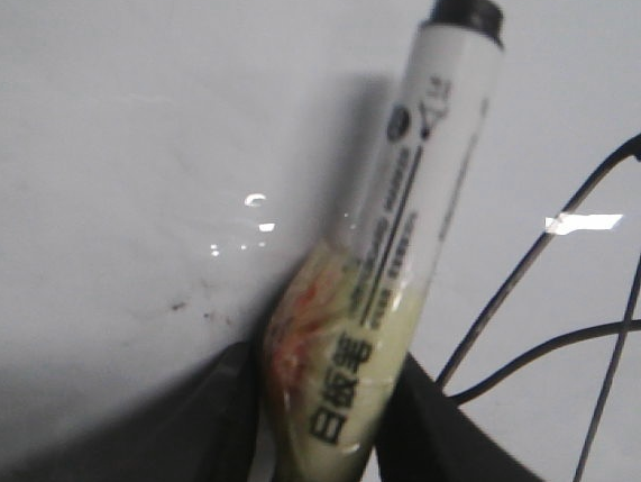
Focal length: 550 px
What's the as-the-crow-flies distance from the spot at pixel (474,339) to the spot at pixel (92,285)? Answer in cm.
~8.4 centimeters
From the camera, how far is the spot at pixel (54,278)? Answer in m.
~0.102 meters
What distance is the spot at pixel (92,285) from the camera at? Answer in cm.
~10.4 centimeters
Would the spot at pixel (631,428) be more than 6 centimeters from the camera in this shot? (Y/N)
Y
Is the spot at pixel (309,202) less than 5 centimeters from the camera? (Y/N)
N
